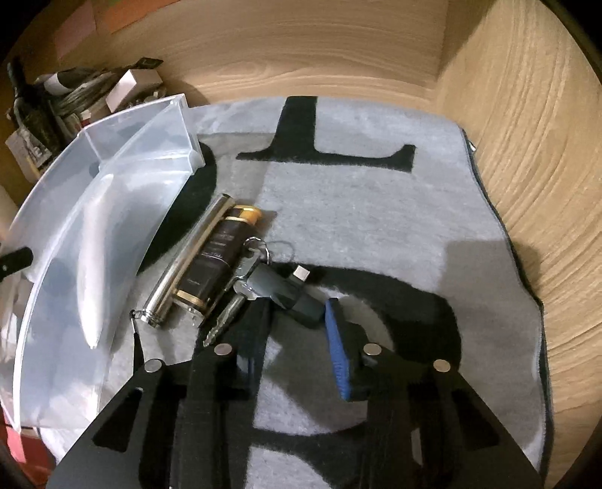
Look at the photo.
Which is nearer to the camera, would you say: point (x=372, y=179) or point (x=106, y=341)? Reply in plain English. -> It looks like point (x=106, y=341) is nearer.
What's the straight distance from point (x=268, y=366) over to point (x=372, y=179)? Reply in plain English. -> Looks like 6.3 inches.
Distance of point (x=189, y=212) from the lens? Reply in plain English. -> It's roughly 6.7 inches from the lens.
Roughly how much farther back than point (x=268, y=366) is point (x=292, y=130)? Reply in plain English. -> Around 4.6 inches deeper.
depth from camera for point (x=468, y=260)
Reply in plain English. -> I'd say 5.3 inches.
